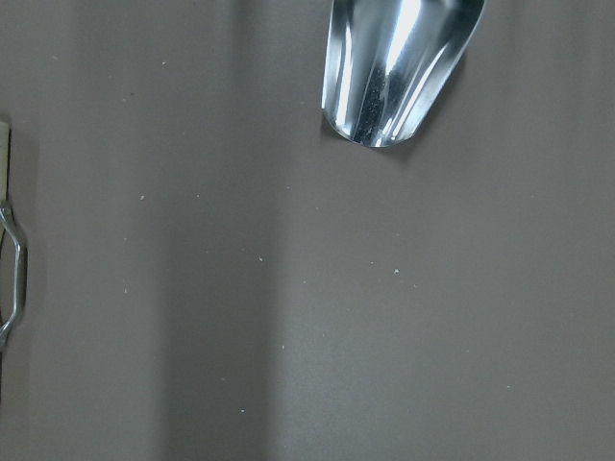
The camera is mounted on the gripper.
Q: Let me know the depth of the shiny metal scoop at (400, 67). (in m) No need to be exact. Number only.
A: 0.30
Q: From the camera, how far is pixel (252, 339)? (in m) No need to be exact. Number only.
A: 0.34
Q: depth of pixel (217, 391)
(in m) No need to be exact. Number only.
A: 0.35
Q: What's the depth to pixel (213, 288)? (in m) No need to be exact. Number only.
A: 0.34
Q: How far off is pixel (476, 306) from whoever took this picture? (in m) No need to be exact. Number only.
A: 0.33
